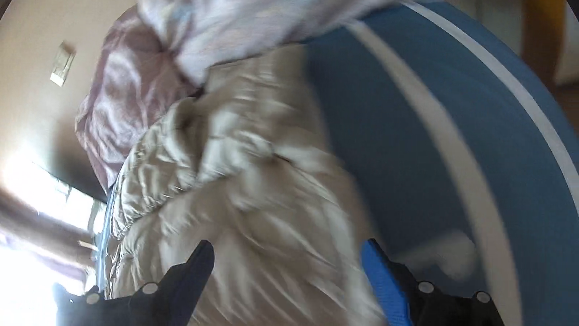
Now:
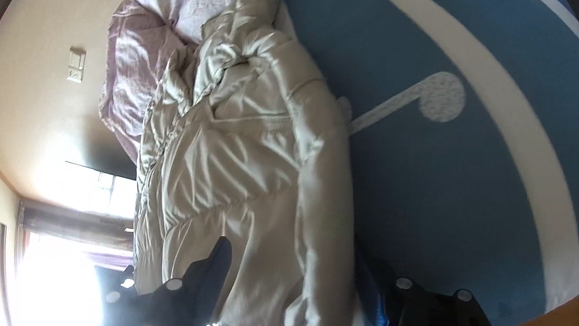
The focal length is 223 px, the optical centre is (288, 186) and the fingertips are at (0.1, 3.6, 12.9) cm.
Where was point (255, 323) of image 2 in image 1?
out of view
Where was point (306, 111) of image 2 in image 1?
[369, 280]
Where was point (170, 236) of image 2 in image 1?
out of view
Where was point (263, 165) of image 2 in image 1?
[311, 300]
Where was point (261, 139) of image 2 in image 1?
[311, 279]
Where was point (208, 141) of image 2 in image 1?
[247, 263]
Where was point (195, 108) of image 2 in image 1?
[209, 194]
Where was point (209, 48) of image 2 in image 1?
[229, 124]
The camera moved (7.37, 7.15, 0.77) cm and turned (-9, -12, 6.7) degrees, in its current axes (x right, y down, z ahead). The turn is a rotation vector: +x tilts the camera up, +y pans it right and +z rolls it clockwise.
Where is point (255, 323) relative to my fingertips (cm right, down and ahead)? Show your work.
Same point in image 1: out of view, so can't triangulate
Depth by eye ≈ 11.2 cm
Right of the camera ≈ -1.9 cm
Down from the camera ≈ 8.1 cm
From the fingertips = (right, down, depth) - fingertips = (-1.9, 8.1, 11.2) - (0.1, 3.6, 12.9) = (-2.0, 4.5, -1.7) cm
Would closing now pinch that exact spot? no
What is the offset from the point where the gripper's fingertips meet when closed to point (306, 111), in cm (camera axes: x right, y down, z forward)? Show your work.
Same point in image 1: (369, 280)
Lens distortion: too large to triangulate
Depth by eye ≈ 12.3 cm
Right of the camera ≈ 1.0 cm
Down from the camera ≈ -4.3 cm
From the fingertips = (right, down, depth) - fingertips = (1.0, -4.3, 12.3) - (0.1, 3.6, 12.9) = (0.9, -7.9, -0.6) cm
Would closing now pinch that exact spot? no
